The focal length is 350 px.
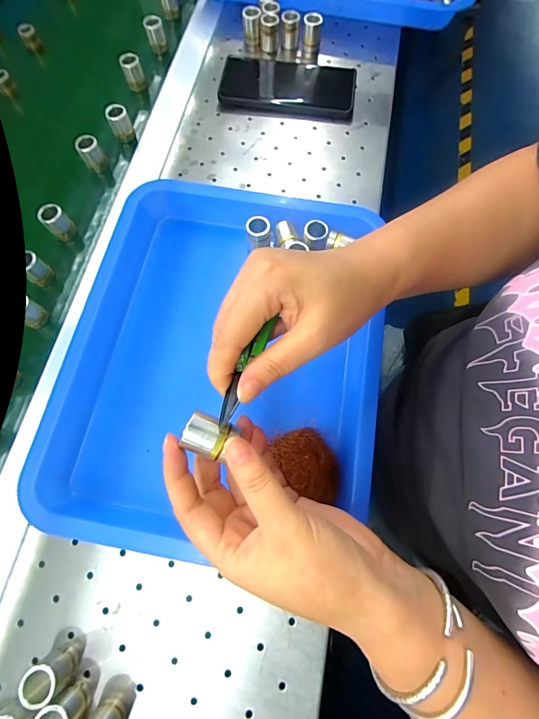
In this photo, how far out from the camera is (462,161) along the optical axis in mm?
1299

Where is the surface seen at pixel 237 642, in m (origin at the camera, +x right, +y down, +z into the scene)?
(-0.023, 0.208, 0.255)

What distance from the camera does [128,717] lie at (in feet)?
0.794

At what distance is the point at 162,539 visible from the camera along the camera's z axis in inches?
9.86

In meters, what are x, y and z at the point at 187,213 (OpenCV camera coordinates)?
(-0.084, -0.151, 0.361)

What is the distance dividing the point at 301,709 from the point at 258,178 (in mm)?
474

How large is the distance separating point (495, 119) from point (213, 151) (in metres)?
1.547

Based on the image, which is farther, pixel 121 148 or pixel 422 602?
pixel 121 148

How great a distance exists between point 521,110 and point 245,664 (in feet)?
6.426

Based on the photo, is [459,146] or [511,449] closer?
[511,449]

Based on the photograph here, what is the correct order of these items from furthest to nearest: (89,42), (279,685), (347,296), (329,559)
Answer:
(89,42)
(279,685)
(347,296)
(329,559)

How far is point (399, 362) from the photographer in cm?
48.1

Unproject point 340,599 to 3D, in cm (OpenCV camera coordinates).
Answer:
(3.3, 11.3, 16.3)

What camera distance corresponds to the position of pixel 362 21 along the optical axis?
1.552 ft

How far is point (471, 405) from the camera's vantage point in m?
0.231

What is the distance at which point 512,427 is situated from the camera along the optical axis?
0.197m

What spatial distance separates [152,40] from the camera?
461mm

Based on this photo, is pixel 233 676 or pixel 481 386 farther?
pixel 233 676

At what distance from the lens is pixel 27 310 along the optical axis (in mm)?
329

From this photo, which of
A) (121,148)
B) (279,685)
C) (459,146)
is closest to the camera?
(279,685)

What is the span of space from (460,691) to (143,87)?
63.5 centimetres

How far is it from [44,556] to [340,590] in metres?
0.240

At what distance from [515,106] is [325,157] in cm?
156.8
